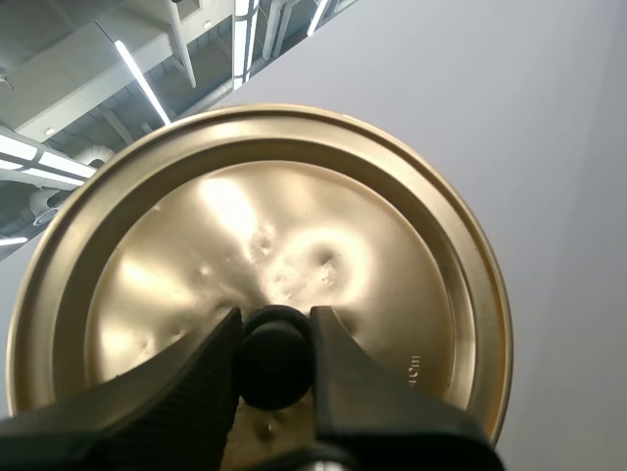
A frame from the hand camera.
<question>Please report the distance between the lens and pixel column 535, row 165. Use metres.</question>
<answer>Around 0.497 m</answer>
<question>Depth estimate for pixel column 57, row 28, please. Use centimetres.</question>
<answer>Around 203.6 cm</answer>
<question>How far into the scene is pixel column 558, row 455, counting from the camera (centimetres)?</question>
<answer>Around 52.5 cm</answer>
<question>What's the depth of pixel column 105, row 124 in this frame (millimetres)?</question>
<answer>Around 2823 mm</answer>
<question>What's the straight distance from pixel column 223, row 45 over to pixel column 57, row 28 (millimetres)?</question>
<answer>Around 1250 mm</answer>
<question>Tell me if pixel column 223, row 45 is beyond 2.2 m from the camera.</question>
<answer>Yep</answer>
